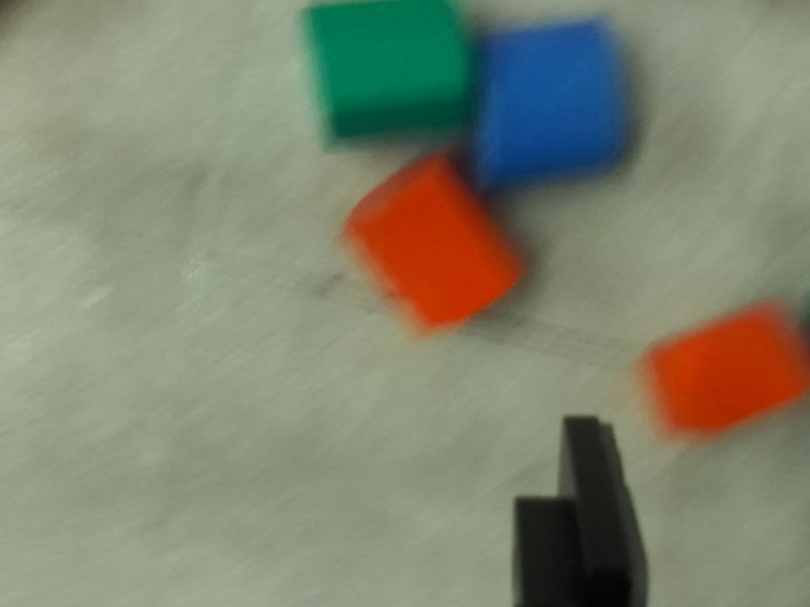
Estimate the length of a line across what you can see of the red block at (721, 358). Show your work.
Actual size ≈ 3.2 cm
Opposite edges: (708, 324), (747, 420)
Size in pixels = √((747 − 708)² + (420 − 324)²) = 104 px
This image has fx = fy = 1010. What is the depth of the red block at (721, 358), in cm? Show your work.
Distance from the camera = focal length × actual size ÷ size in pixels = 1010 × 3.2 ÷ 104 = 31.1 cm
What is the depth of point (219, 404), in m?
0.318
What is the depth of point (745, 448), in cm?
36.0
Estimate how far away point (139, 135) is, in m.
0.288
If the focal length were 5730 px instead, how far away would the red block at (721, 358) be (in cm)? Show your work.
Distance from the camera = focal length × actual size ÷ size in pixels = 5730 × 3.2 ÷ 104 = 176.3 cm
